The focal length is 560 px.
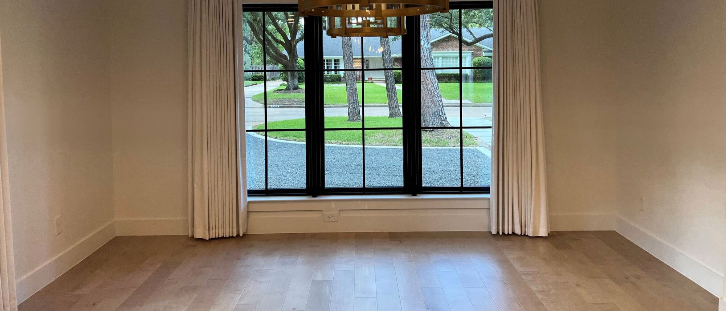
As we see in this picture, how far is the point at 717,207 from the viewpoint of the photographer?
3953mm

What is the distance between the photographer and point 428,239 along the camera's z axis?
5.38 meters

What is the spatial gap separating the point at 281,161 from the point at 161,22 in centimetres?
179

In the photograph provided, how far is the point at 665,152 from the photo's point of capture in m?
4.59

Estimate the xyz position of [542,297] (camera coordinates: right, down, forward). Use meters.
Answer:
(1.22, 0.97, 3.84)

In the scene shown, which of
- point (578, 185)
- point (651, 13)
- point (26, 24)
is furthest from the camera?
point (578, 185)

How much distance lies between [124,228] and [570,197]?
448 centimetres

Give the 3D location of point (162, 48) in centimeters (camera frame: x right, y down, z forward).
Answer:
(-195, -104, 548)

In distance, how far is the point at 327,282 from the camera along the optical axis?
419 cm

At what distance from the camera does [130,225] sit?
18.4 ft

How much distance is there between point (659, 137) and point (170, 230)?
181 inches

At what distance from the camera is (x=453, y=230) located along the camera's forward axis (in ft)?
18.6

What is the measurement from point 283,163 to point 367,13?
304cm

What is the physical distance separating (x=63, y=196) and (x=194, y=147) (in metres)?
1.24

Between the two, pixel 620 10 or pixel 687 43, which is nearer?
pixel 687 43

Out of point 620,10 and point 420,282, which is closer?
point 420,282

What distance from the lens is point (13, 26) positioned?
3902 mm

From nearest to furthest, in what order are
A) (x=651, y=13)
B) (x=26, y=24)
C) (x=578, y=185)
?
(x=26, y=24)
(x=651, y=13)
(x=578, y=185)

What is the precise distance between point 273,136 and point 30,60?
228 cm

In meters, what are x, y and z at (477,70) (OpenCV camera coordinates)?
(1.16, -0.86, 5.69)

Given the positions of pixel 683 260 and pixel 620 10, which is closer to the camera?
pixel 683 260

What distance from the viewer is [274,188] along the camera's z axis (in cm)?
580

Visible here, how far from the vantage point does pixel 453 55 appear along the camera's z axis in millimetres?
5668
